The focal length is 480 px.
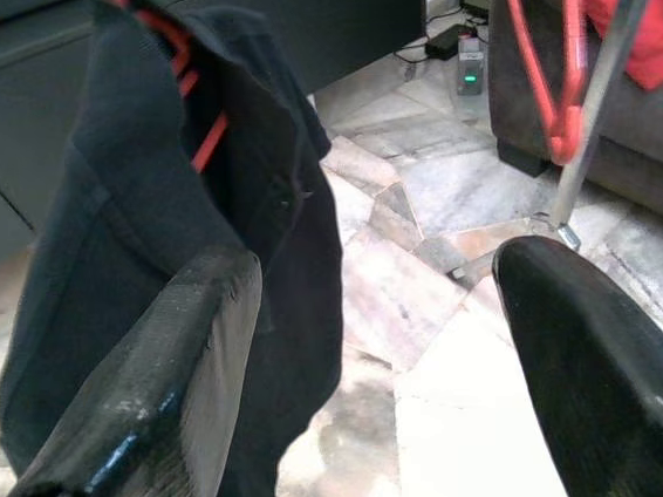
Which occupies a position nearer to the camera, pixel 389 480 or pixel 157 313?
pixel 157 313

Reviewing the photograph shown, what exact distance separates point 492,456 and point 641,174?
63.5 cm

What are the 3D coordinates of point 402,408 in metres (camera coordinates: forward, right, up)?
(0.859, 0.127, -0.287)

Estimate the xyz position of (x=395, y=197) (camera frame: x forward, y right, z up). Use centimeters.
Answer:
(122.0, 16.4, 13.1)

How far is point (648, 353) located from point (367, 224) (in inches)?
43.88

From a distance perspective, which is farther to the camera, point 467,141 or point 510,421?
point 467,141

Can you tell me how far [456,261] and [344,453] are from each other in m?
0.472

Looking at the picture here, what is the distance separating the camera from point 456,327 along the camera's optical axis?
95.0 cm

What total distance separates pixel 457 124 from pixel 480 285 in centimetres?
59.8

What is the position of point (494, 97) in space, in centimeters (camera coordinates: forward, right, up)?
(113.1, 39.5, 36.4)

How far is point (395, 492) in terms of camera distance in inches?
30.35

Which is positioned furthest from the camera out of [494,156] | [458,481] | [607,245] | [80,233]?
[494,156]

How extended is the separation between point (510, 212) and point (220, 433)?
3.807ft

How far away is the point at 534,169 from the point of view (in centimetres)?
118.7

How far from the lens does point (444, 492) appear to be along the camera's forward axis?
29.95 inches

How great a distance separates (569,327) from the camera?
0.234ft

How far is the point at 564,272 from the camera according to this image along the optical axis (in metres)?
0.081

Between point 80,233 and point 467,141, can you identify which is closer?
point 80,233

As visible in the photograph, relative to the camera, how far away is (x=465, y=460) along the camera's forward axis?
0.787 metres

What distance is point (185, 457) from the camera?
62mm

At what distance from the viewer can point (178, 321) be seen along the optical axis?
68 millimetres

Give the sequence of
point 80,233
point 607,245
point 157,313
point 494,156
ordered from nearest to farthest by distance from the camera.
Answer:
point 157,313, point 80,233, point 607,245, point 494,156
